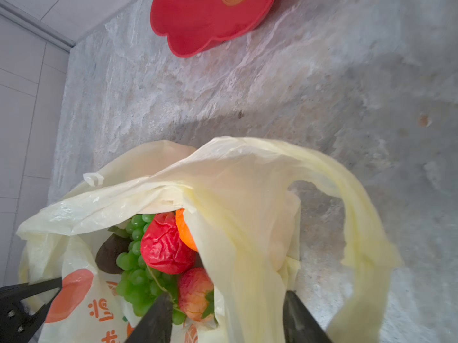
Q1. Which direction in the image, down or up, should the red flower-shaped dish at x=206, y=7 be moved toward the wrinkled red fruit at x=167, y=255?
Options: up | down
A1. down

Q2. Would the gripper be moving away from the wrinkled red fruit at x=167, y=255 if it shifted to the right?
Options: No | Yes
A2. Yes

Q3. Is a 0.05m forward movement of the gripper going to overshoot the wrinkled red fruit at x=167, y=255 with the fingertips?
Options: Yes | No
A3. No

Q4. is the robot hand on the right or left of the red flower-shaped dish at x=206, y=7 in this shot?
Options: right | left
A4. right

